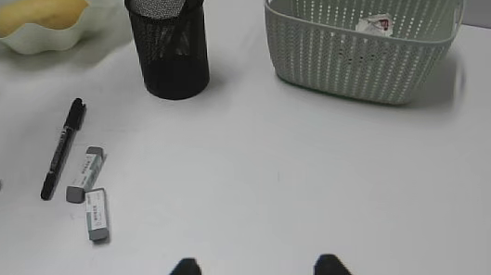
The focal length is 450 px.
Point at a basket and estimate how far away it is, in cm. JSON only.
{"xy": [355, 58], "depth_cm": 46.6}
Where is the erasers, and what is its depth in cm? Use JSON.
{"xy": [98, 215], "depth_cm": 39.6}
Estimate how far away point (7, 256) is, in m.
0.381
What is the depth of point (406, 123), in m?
0.490
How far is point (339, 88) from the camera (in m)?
0.506
